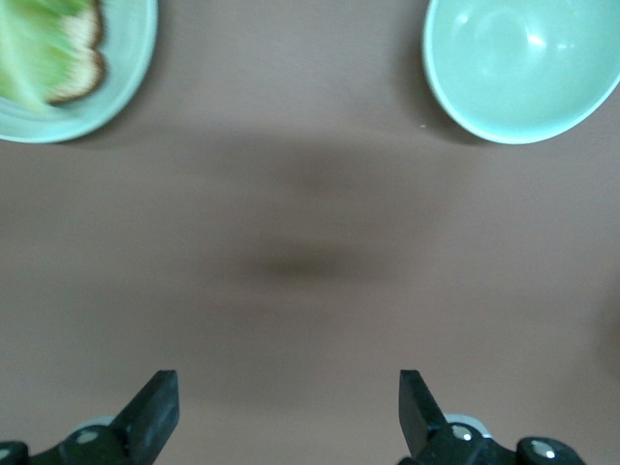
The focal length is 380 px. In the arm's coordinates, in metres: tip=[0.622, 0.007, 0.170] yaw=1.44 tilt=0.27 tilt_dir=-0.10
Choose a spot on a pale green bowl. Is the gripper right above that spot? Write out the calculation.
Pale green bowl: at (519, 70)
Going straight down, the gripper lands at: (298, 237)
Offset right in the image: about 0.167 m
Offset up in the image: about 0.130 m
Image right, in the arm's axes = (cos(yaw), sin(yaw)) = (cos(1.44), sin(1.44)) = (0.130, 0.991)
Image up, in the arm's axes = (-sin(yaw), cos(yaw)) = (-0.991, 0.130)
Move = offset right * image right + offset up * image up = 0.167 * (0.130, 0.991) + 0.130 * (-0.991, 0.130) = (-0.107, 0.182) m
New position = tip + move = (0.622, 0.007) + (-0.107, 0.182) = (0.515, 0.189) m
Length of the move = sqrt((-0.107)^2 + 0.182^2) = 0.211 m
Lined up (within 0.02 m)? 0.211 >= 0.02, so no
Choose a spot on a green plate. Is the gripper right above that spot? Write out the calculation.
Green plate: at (128, 44)
Going straight down, the gripper lands at: (298, 237)
Offset right in the image: about -0.116 m
Offset up in the image: about 0.154 m
Image right, in the arm's axes = (cos(yaw), sin(yaw)) = (cos(1.44), sin(1.44)) = (0.130, 0.991)
Image up, in the arm's axes = (-sin(yaw), cos(yaw)) = (-0.991, 0.130)
Move = offset right * image right + offset up * image up = -0.116 * (0.130, 0.991) + 0.154 * (-0.991, 0.130) = (-0.168, -0.095) m
New position = tip + move = (0.622, 0.007) + (-0.168, -0.095) = (0.454, -0.088) m
Length of the move = sqrt((-0.168)^2 + (-0.095)^2) = 0.193 m
Lined up (within 0.02 m)? 0.193 >= 0.02, so no
